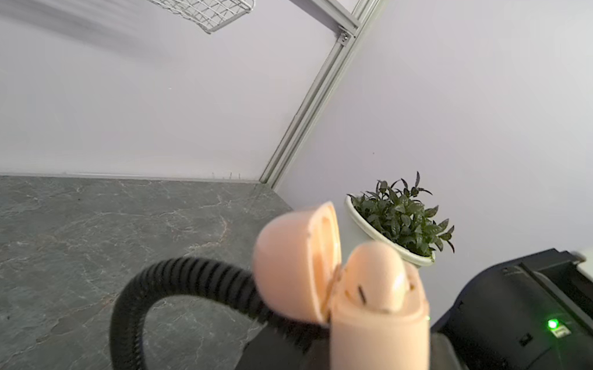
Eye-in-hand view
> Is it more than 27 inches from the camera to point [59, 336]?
no
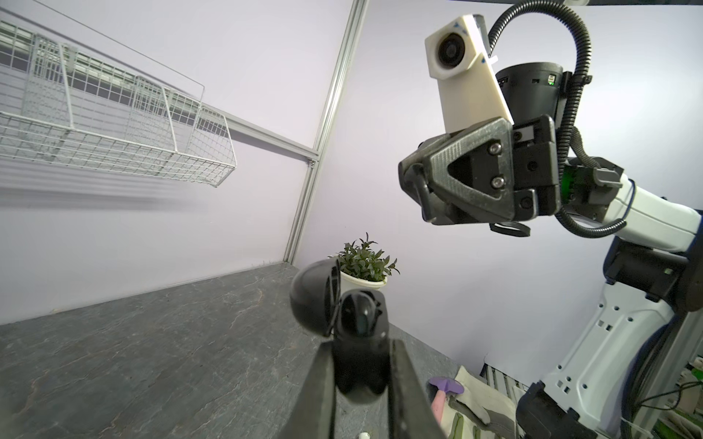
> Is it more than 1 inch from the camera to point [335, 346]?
yes
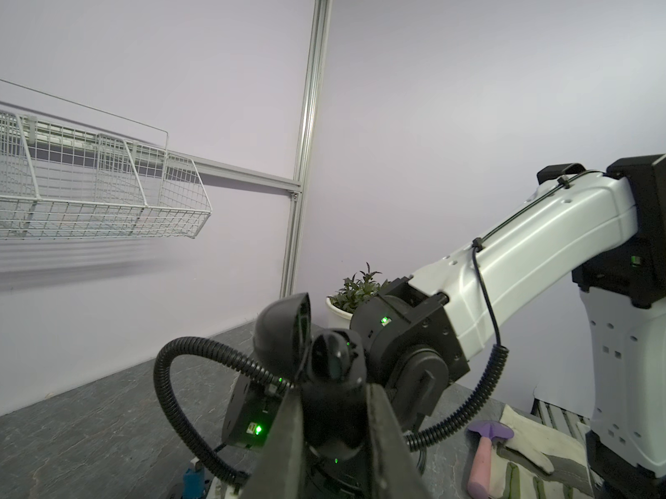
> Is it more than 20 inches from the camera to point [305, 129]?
yes
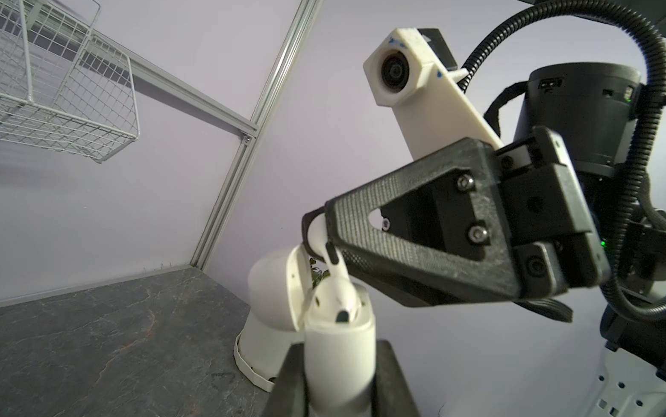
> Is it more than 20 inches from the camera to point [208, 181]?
yes
